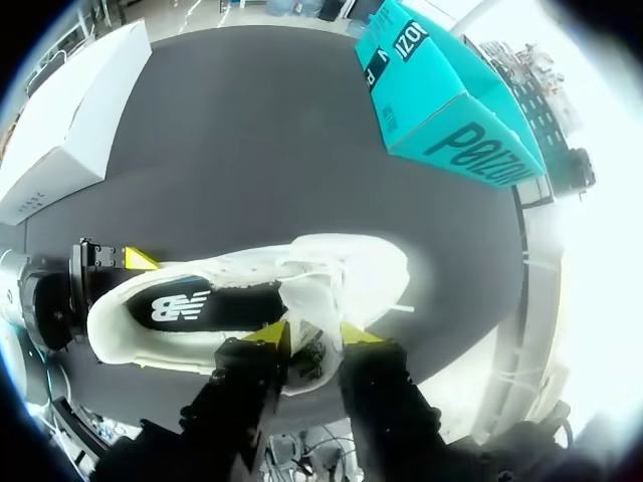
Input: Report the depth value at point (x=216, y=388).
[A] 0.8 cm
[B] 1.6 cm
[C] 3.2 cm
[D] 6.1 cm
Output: D
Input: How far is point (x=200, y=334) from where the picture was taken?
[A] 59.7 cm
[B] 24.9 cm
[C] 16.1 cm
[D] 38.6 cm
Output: C
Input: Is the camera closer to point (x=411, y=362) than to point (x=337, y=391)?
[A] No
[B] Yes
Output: A
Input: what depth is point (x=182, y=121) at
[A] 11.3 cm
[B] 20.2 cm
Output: B
